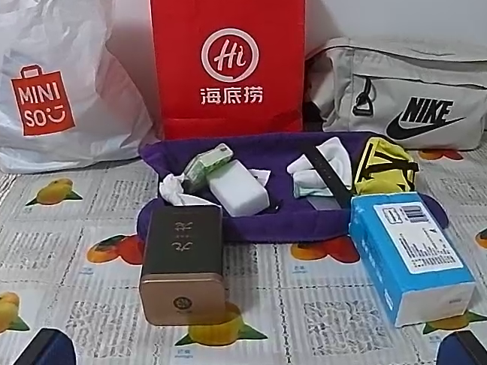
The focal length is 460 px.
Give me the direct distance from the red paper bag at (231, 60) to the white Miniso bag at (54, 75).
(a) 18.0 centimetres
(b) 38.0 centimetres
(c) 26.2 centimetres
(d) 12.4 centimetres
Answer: (c) 26.2 centimetres
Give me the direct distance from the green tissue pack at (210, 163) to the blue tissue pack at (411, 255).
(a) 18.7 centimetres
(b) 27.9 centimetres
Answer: (b) 27.9 centimetres
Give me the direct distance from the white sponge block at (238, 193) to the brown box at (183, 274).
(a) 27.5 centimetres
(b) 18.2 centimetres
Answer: (b) 18.2 centimetres
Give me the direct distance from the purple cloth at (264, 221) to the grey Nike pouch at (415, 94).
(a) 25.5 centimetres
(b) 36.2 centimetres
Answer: (b) 36.2 centimetres
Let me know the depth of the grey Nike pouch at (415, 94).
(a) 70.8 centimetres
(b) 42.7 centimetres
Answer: (a) 70.8 centimetres
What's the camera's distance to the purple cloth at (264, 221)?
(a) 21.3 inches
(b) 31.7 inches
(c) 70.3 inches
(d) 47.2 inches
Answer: (a) 21.3 inches
